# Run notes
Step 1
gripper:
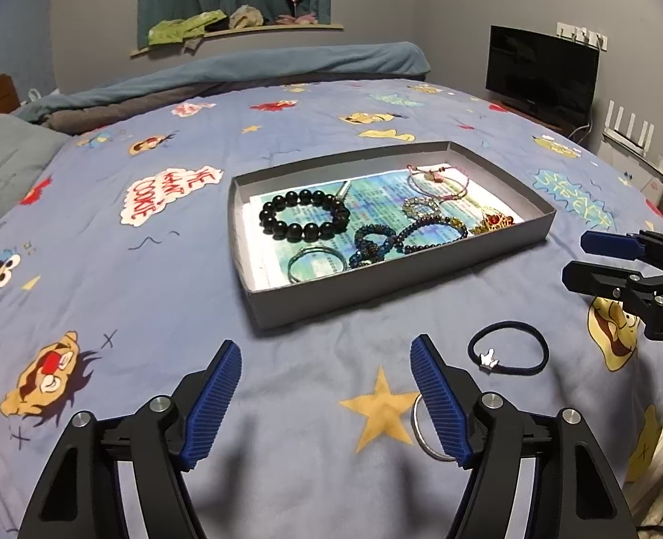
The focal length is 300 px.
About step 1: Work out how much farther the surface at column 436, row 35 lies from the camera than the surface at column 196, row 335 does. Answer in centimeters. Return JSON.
{"value_cm": 148.5}

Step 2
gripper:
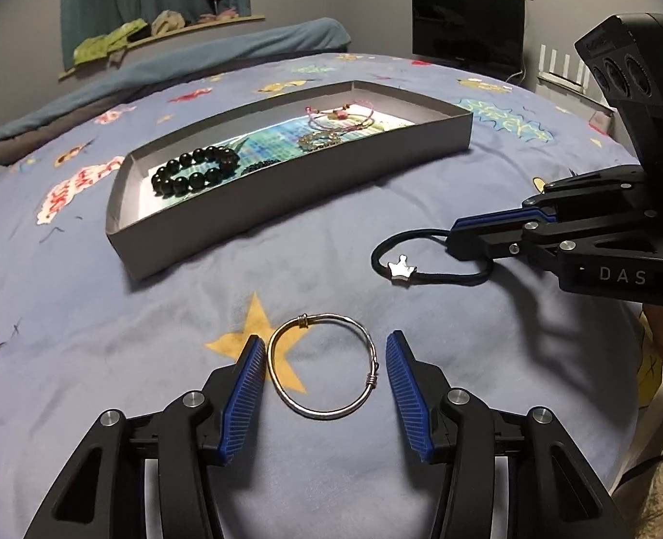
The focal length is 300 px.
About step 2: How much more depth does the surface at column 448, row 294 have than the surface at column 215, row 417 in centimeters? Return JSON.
{"value_cm": 6.1}

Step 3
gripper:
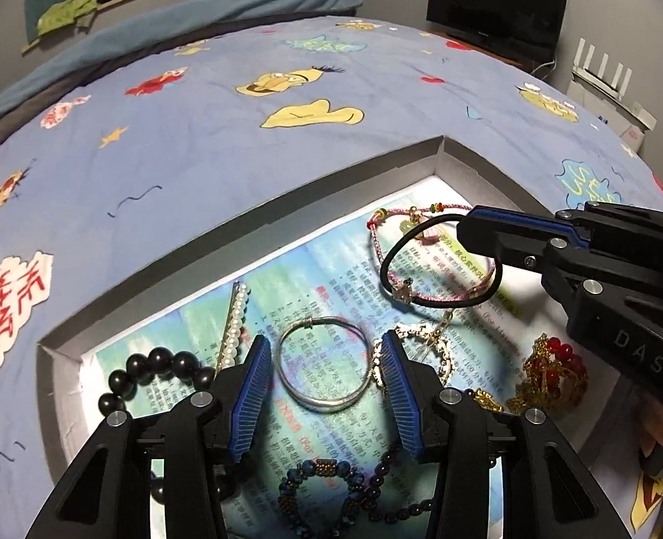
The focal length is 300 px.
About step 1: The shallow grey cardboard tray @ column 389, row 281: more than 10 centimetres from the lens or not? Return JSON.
{"value": true}

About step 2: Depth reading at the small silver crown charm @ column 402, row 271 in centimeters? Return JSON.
{"value_cm": 14.0}

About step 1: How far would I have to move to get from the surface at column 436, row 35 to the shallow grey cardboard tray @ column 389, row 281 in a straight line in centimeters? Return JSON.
{"value_cm": 247.1}

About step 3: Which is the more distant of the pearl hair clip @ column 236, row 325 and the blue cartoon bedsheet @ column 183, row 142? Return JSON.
{"value": "blue cartoon bedsheet"}

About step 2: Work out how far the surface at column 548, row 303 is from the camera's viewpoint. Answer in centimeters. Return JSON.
{"value_cm": 13.0}

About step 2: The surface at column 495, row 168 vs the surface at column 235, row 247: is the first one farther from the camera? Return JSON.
{"value": true}

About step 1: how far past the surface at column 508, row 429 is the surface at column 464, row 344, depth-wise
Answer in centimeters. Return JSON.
{"value_cm": 12.2}

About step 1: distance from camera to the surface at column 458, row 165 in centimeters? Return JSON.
{"value_cm": 35.8}

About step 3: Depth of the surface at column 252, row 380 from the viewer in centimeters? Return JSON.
{"value_cm": 9.2}

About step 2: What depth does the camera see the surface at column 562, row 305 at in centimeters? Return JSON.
{"value_cm": 12.8}

